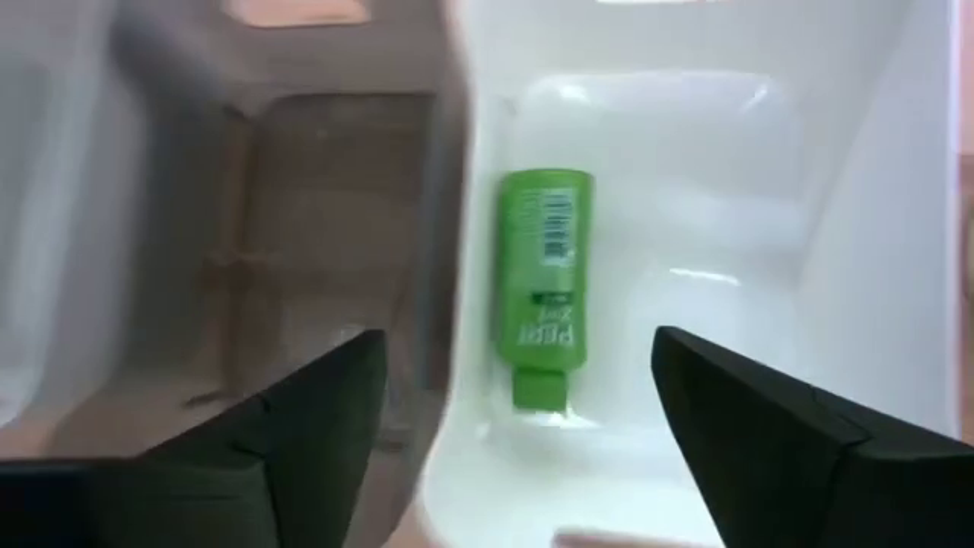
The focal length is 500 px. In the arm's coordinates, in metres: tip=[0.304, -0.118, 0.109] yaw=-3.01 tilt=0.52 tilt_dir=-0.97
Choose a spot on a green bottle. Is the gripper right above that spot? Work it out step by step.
Green bottle: at (544, 285)
Where the gripper would land: (571, 340)
Offset right in the image ≈ -0.010 m
Offset up in the image ≈ 0.023 m
Image right, in the arm's axes = (cos(yaw), sin(yaw)) = (cos(-3.01), sin(-3.01)) = (-0.991, -0.131)
Image up, in the arm's axes = (-sin(yaw), cos(yaw)) = (0.131, -0.991)
Move = offset right · image right + offset up · image up = -0.010 · (-0.991, -0.131) + 0.023 · (0.131, -0.991) = (0.013, -0.021) m
Target = tip + move = (0.304, -0.118) + (0.013, -0.021) = (0.317, -0.139) m
Distance to move = √(0.013² + (-0.021)²) = 0.025 m
Lined up (within 0.02 m)? 0.025 ≥ 0.02, so no
